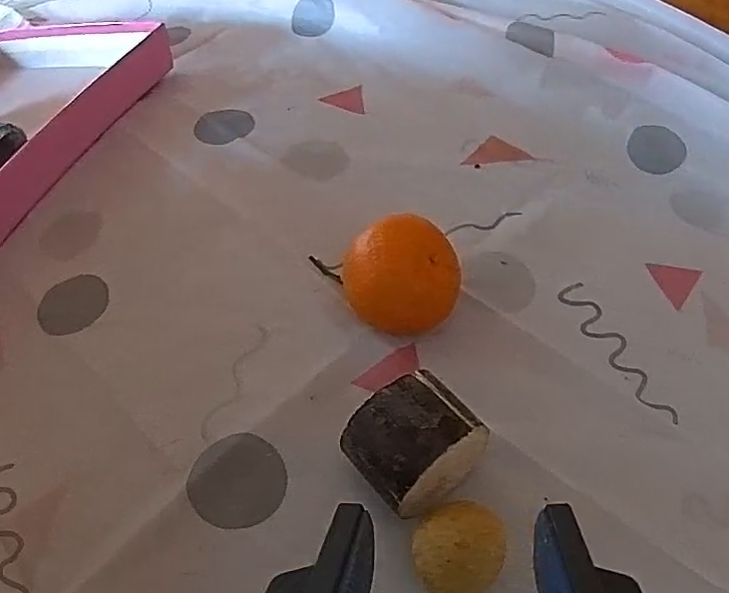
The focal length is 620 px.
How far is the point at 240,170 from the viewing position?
0.890 ft

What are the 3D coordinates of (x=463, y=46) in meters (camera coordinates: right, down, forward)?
(0.051, -0.141, 0.322)

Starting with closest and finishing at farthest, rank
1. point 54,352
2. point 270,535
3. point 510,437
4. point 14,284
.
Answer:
point 270,535 < point 510,437 < point 54,352 < point 14,284

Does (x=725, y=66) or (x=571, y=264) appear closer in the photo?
(x=571, y=264)

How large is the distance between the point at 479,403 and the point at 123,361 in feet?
0.409

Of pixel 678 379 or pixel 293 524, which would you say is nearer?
pixel 293 524

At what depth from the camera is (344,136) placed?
287 mm

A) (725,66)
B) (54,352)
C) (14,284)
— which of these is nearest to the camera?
(54,352)

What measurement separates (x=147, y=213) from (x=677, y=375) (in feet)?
0.736

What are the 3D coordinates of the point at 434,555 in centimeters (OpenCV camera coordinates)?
(1.7, 6.6, 14.6)

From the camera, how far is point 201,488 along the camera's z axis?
6.90 inches

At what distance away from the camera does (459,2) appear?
39.2 cm

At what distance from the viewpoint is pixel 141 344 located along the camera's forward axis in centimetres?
21.0

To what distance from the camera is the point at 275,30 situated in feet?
1.184

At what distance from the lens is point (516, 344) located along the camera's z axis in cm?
21.1

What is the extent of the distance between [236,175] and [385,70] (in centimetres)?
11.4

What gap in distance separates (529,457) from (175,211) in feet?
0.574

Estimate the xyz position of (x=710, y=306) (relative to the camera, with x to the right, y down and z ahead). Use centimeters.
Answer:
(14.0, 0.2, 22.2)

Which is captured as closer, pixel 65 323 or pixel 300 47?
pixel 65 323

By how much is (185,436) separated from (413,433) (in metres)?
0.078

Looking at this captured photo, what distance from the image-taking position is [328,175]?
0.881ft

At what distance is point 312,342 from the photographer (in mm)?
211

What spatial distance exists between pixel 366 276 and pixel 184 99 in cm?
18.2
